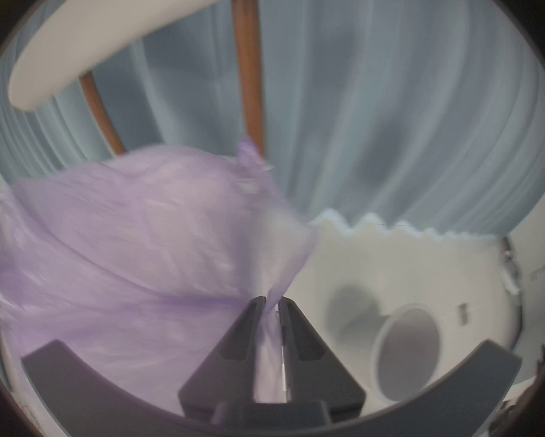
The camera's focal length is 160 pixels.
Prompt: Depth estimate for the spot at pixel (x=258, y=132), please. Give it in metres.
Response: About 0.197 metres

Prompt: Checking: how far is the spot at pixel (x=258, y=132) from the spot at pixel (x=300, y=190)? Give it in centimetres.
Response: About 31.4 centimetres

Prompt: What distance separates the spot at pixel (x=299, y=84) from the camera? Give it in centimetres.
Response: About 27.4 centimetres

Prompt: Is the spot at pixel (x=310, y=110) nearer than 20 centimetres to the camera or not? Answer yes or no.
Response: No

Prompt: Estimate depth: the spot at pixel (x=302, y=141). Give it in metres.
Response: About 0.383 metres

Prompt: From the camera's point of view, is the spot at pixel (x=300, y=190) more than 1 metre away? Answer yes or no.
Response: No

